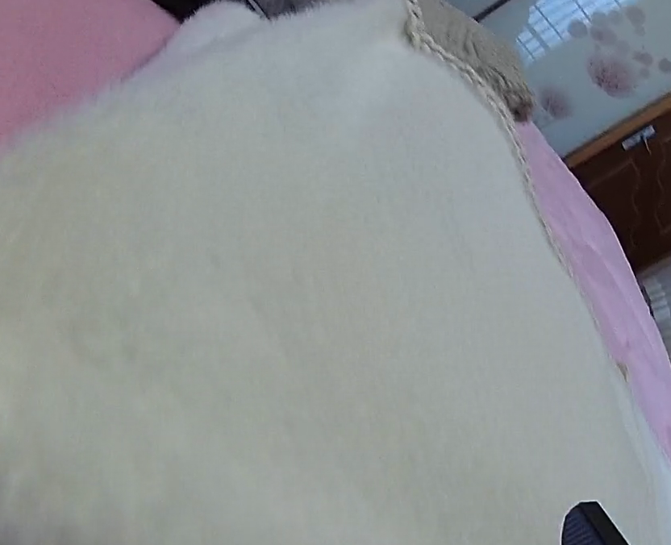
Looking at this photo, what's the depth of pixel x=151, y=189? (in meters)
0.108 m
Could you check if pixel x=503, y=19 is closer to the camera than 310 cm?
yep
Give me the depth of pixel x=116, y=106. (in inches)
4.5 in
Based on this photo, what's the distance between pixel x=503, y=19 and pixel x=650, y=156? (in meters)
1.297 m
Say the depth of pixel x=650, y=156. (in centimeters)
236.1 cm
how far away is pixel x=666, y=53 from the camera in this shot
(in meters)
1.586 m
